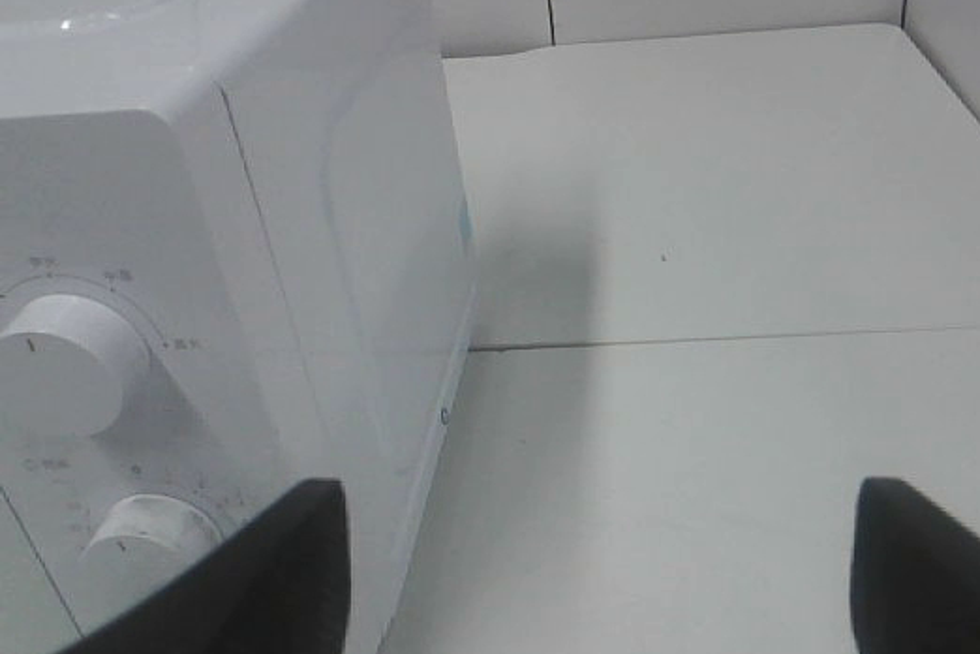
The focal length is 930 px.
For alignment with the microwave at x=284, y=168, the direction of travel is left.
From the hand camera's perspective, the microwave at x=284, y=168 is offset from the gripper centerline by 0.7 cm up.
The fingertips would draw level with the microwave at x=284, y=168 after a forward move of 18.7 cm.
